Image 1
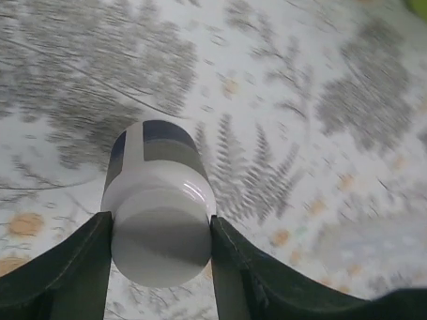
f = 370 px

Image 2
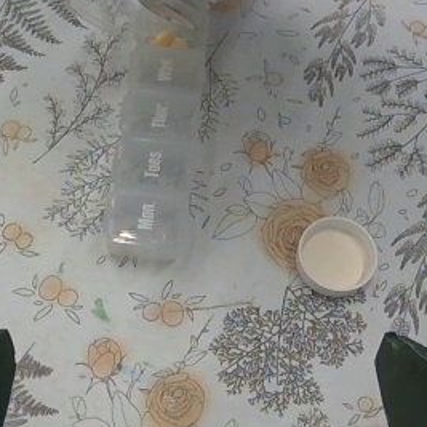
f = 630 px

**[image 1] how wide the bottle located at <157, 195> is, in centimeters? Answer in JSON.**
{"value_cm": 4.2}

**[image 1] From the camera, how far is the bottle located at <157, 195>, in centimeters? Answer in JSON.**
{"value_cm": 13.5}

